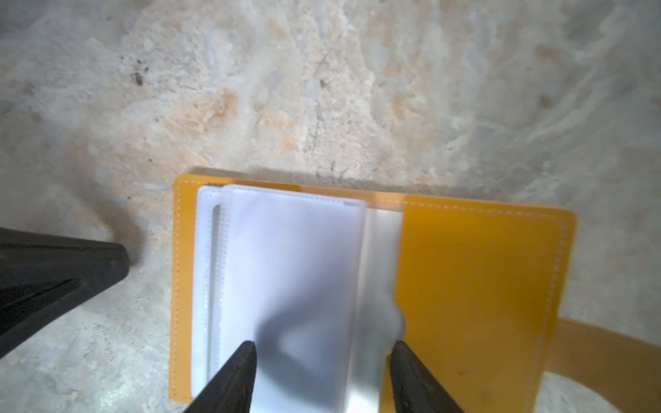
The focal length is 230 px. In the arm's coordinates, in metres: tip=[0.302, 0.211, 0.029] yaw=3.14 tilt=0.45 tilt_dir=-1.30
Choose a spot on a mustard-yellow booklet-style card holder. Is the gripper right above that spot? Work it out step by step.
Mustard-yellow booklet-style card holder: pixel (485, 254)
Spot straight below the gripper: (316, 353)
Gap right in the picture ≈ 0.067 m
Gap up in the picture ≈ 0.038 m
Picture right, in the arm's axes = (cos(yaw), sin(yaw)) = (cos(3.14), sin(3.14)) = (-1.000, 0.002)
Picture up, in the arm's axes = (-sin(yaw), cos(yaw)) = (-0.002, -1.000)
Move = gap right · picture right + gap up · picture up = 0.067 · (-1.000, 0.002) + 0.038 · (-0.002, -1.000) = (-0.067, -0.038) m
Target = tip + move = (0.302, 0.211) + (-0.067, -0.038) = (0.235, 0.173) m
Length of the move = √((-0.067)² + (-0.038)²) = 0.077 m
Lined up (within 0.02 m)? 0.077 ≥ 0.02, so no
